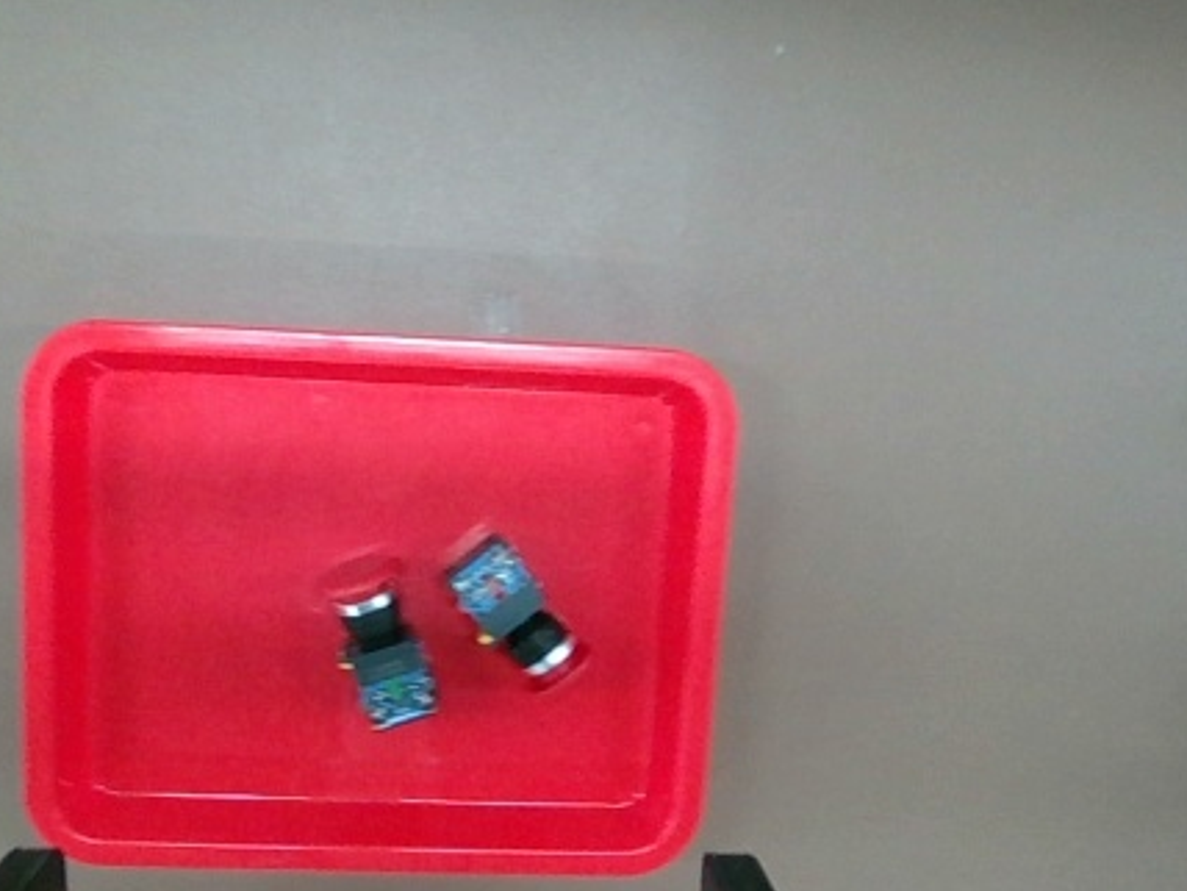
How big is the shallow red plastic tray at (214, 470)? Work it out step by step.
Actual span: about 33.0 cm
Edge pixels: (27, 592), (720, 605)
Apparent span = sqrt((720 - 27)^2 + (605 - 592)^2) = 693 px
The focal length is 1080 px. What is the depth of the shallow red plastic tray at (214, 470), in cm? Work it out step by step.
Distance = focal length * actual span / apparent span = 1080 * 33.0 / 693 = 51.4 cm
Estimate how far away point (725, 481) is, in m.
0.512
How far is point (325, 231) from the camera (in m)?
0.511
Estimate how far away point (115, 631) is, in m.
0.535
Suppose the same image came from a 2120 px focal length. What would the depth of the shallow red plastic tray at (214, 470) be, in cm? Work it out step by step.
Distance = focal length * actual span / apparent span = 2120 * 33.0 / 693 = 101.0 cm
